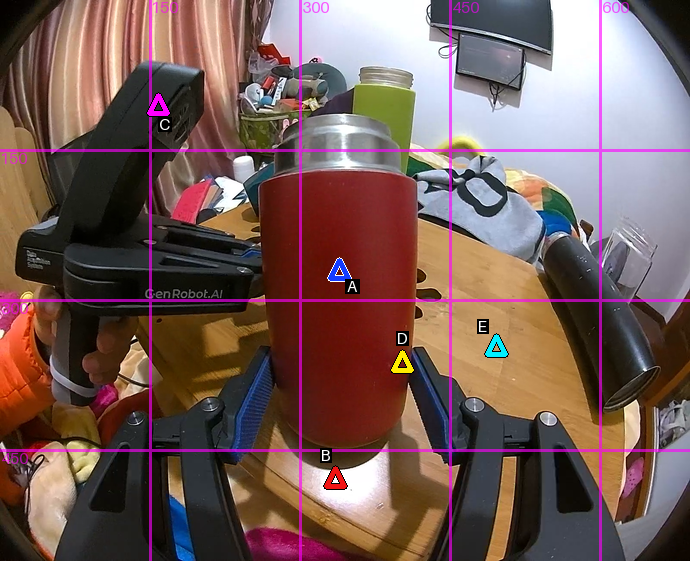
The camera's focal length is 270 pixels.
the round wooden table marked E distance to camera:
17.6 centimetres
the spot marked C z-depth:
6.6 centimetres
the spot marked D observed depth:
10.0 centimetres
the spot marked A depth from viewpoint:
8.2 centimetres
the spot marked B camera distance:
10.7 centimetres
